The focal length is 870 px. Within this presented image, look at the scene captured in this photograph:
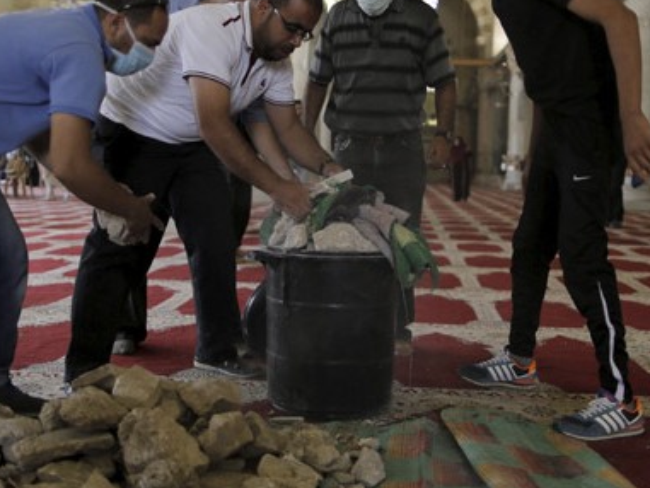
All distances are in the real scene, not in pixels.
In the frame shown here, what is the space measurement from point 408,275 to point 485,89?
25062 mm

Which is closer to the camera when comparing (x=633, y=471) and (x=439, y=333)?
(x=633, y=471)

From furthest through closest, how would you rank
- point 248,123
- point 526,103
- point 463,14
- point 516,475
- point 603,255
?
point 463,14 → point 526,103 → point 248,123 → point 603,255 → point 516,475

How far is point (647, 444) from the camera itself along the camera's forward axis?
2.59 m

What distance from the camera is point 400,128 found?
12.8 feet

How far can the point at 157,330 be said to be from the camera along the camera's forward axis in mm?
4188

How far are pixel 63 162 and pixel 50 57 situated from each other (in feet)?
0.86

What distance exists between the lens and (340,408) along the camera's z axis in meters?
2.78

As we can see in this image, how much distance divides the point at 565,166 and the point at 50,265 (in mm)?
4569

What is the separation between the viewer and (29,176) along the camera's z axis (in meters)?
16.9

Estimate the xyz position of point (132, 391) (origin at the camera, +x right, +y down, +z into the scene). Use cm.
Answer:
(-48, 37, 217)

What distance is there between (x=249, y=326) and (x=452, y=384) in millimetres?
829

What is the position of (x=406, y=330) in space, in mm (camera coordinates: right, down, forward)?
(353, 372, 3780)

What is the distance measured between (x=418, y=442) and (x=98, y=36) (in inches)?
54.7

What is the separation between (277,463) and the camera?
2.15 m

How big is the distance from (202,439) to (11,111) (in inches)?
37.5

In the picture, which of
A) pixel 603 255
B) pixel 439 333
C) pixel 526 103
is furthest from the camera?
pixel 526 103

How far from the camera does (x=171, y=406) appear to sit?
7.32 feet

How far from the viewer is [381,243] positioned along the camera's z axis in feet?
9.05

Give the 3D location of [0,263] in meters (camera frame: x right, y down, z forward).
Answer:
(-0.93, 0.06, 2.49)

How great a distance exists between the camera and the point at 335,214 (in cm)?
283

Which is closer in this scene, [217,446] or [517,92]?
[217,446]

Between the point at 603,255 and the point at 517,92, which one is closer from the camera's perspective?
the point at 603,255
